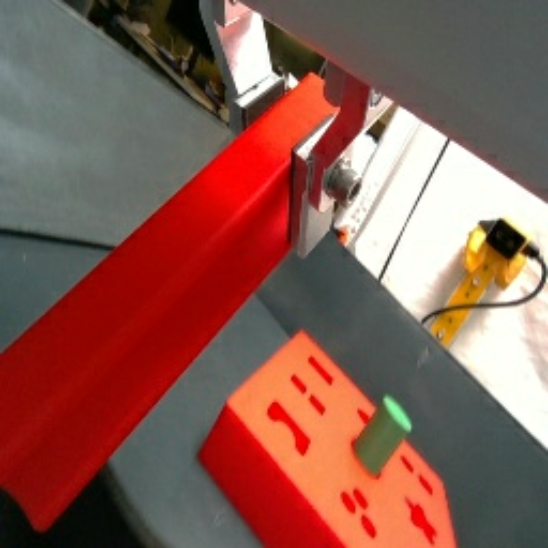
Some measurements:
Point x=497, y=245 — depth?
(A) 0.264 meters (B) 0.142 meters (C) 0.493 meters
C
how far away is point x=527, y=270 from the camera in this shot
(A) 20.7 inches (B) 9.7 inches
A
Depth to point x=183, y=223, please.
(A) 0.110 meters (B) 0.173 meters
A
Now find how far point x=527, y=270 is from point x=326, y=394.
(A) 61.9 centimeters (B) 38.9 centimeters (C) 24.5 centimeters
B
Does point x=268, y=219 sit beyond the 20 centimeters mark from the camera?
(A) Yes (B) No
B
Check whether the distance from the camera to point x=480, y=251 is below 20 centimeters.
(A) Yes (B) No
B
